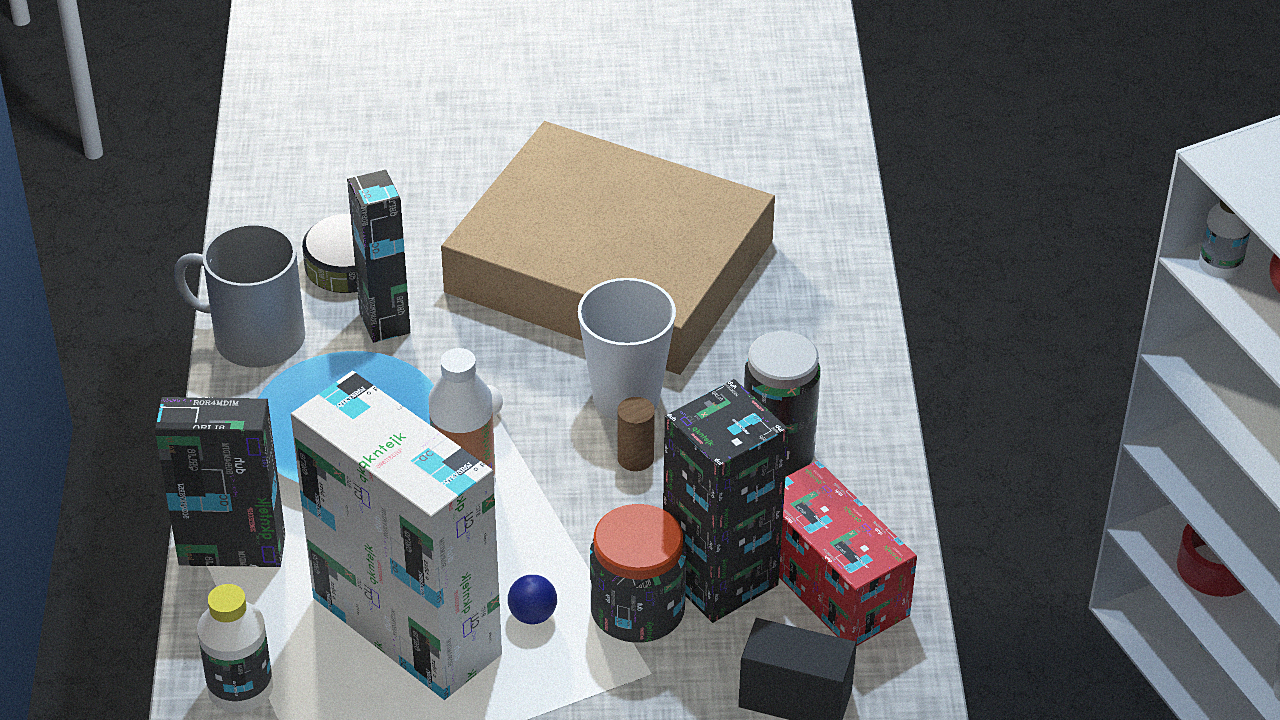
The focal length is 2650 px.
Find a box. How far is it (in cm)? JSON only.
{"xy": [843, 557], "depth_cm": 222.7}
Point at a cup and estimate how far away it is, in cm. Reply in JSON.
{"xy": [626, 340], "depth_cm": 246.7}
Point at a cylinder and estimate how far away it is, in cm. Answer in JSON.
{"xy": [635, 433], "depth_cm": 237.1}
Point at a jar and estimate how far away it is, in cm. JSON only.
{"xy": [638, 573], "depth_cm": 219.6}
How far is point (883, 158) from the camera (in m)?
4.145
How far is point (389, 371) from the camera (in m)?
2.470
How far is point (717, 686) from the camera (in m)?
2.229
